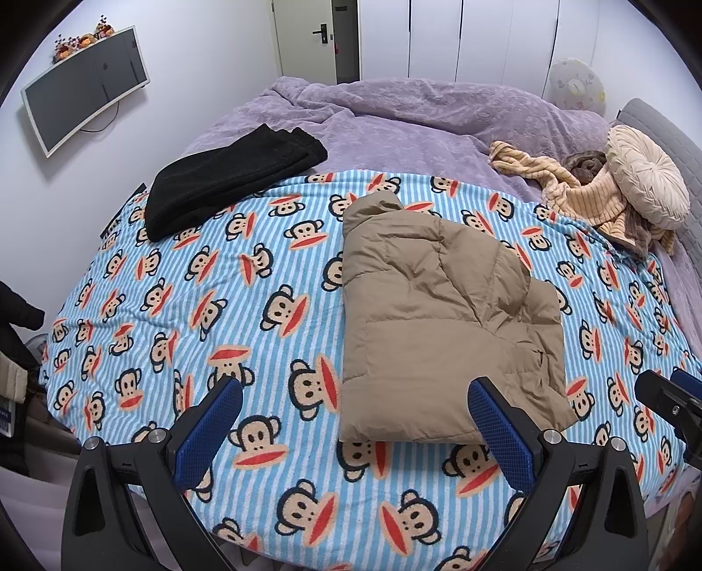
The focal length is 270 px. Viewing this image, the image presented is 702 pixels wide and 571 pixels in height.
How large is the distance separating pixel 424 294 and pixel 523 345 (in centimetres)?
13.3

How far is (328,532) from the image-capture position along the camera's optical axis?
226 millimetres

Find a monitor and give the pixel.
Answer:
(83,88)

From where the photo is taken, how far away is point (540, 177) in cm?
58.6

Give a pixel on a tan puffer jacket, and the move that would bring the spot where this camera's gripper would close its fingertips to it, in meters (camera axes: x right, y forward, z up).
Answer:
[434,316], offset (0.088, 0.153, 0.017)

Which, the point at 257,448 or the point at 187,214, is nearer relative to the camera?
the point at 257,448

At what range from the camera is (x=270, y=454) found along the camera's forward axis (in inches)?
11.46

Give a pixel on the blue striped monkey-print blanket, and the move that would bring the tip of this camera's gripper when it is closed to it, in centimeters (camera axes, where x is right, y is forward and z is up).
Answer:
(210, 308), offset (-23.9, 27.5, 2.1)

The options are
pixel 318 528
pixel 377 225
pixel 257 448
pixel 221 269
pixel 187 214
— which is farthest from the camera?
pixel 187 214

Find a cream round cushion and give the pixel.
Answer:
(649, 176)

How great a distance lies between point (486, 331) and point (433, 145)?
2.105 ft

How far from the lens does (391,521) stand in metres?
0.235

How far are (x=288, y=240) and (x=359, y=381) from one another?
310mm

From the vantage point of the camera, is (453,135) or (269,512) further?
(453,135)

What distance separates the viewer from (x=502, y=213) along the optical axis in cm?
54.6

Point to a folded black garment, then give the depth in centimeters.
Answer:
[228,179], 52.6 centimeters

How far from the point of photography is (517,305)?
0.308 metres

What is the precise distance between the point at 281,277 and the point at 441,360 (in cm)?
29.2

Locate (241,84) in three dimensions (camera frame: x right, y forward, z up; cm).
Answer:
(-95.5, 160.2, 182.0)

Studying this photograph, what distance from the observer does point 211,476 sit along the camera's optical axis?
252mm

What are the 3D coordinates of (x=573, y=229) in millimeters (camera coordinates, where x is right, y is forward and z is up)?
(537, 482, 173)

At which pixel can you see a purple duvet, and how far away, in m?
(395, 119), 0.818 m

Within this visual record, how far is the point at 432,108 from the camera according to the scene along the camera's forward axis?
2.531ft
